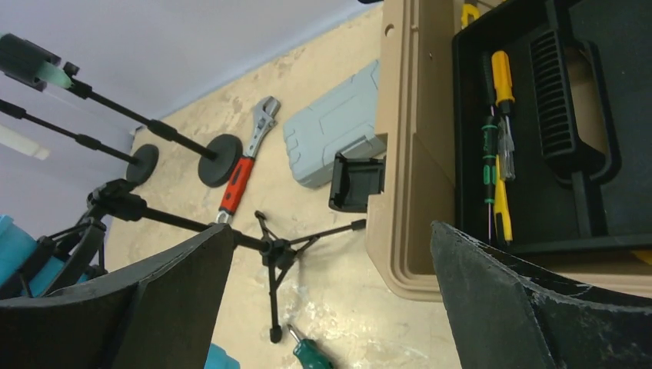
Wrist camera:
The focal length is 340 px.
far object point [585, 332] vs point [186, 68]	Point [186, 68].
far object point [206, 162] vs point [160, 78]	Point [160, 78].
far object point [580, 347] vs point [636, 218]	Point [636, 218].
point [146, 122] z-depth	52.6 cm.
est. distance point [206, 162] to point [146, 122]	14.3 cm.
